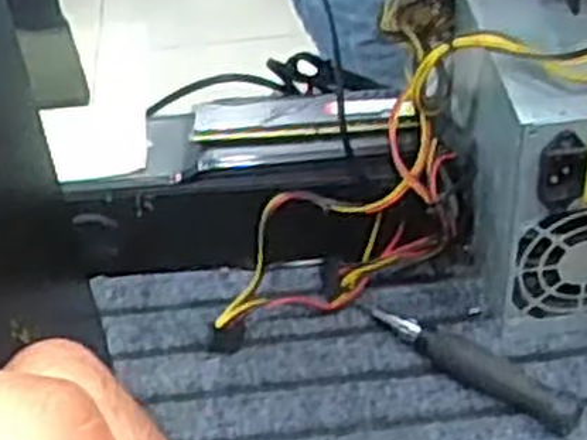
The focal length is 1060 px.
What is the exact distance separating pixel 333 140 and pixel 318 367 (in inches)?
4.97

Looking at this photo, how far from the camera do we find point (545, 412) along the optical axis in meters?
0.52

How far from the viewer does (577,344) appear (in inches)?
23.12

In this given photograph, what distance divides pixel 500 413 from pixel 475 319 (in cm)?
7.0

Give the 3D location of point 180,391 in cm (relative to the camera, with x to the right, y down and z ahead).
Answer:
(-6.2, 9.5, 57.9)

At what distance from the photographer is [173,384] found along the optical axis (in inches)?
22.94

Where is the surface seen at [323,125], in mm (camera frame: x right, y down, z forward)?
(17, -52, 594)

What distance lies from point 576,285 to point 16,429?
45.6cm

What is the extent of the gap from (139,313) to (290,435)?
13.4cm

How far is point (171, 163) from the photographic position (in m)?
0.60

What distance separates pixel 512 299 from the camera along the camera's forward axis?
571 millimetres

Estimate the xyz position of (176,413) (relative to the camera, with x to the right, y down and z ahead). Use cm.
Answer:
(-6.4, 10.5, 56.8)

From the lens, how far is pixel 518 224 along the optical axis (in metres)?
0.53

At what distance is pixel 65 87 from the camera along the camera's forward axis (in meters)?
0.97

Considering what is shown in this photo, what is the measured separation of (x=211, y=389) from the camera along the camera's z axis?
1.883 feet

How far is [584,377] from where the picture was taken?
0.56 meters
